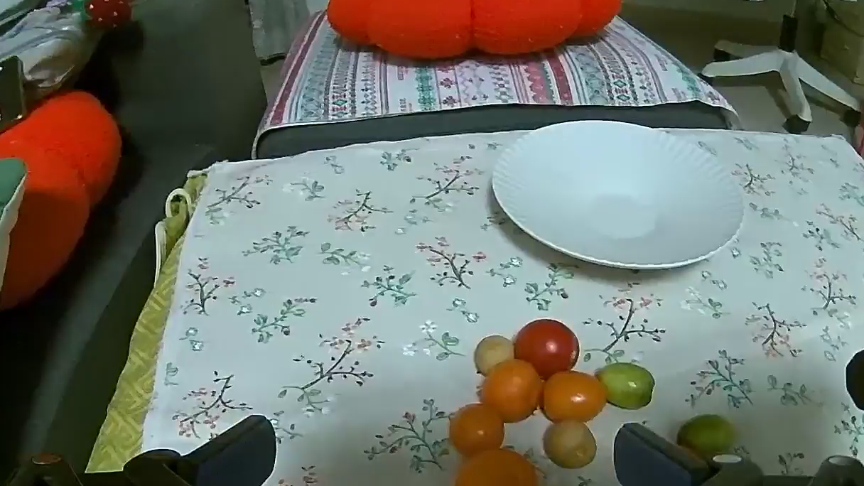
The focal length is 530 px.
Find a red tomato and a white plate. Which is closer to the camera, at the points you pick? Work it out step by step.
Red tomato: at (545, 343), depth: about 31.3 cm
White plate: at (608, 192), depth: about 45.4 cm
Depths: 31.3 < 45.4
Closer: red tomato
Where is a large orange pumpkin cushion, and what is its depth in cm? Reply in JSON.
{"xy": [505, 3], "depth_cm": 48.3}
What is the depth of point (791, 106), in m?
1.282
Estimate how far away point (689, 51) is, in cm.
155.8
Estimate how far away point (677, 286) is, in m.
0.372
